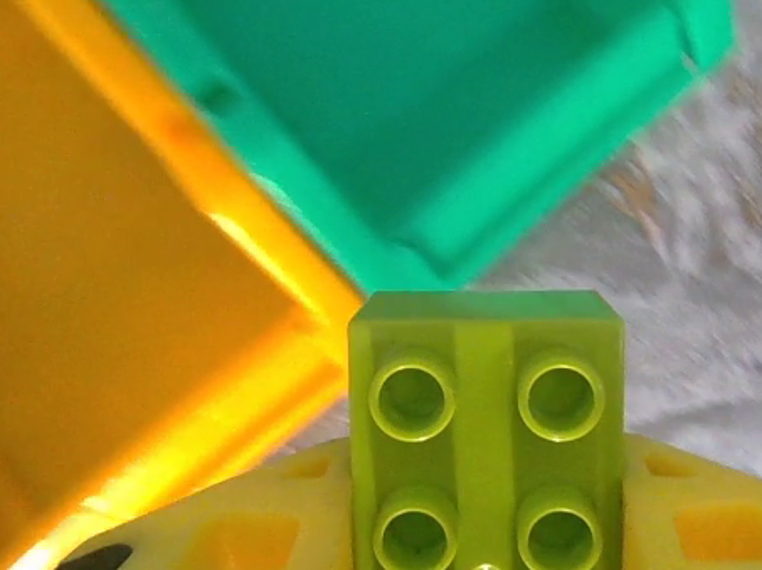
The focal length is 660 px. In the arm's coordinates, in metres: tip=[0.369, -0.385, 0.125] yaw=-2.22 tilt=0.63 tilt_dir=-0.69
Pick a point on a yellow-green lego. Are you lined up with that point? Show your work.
Yellow-green lego: pixel (485, 411)
Where the gripper would land, going straight down: (481, 476)
Offset right in the image ≈ 0.000 m
Offset up in the image ≈ 0.011 m
Image right, in the arm's axes = (cos(yaw), sin(yaw)) = (cos(-2.22), sin(-2.22)) = (-0.605, -0.797)
Image up, in the arm's axes = (-sin(yaw), cos(yaw)) = (0.797, -0.605)
Move = offset right × image right + offset up × image up = 0.000 × (-0.605, -0.797) + 0.011 × (0.797, -0.605) = (0.009, -0.007) m
New position = tip + move = (0.369, -0.385) + (0.009, -0.007) = (0.378, -0.392) m
Distance to move = √(0.009² + (-0.007)²) = 0.011 m
Lined up (within 0.02 m)? 0.011 < 0.02, so yes
